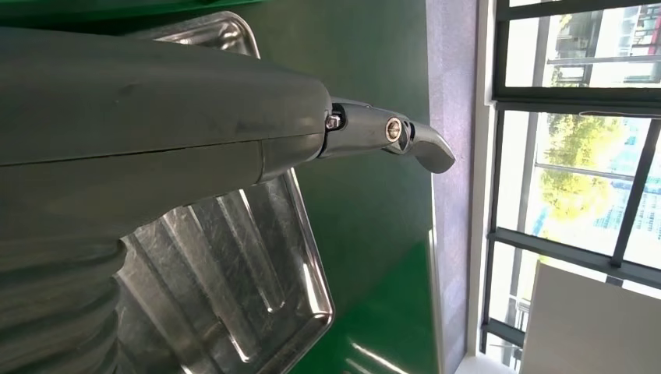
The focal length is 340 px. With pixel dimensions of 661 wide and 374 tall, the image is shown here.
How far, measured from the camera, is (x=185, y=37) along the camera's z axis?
8.88 inches

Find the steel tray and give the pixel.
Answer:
(234, 257)

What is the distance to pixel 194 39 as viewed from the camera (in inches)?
9.06
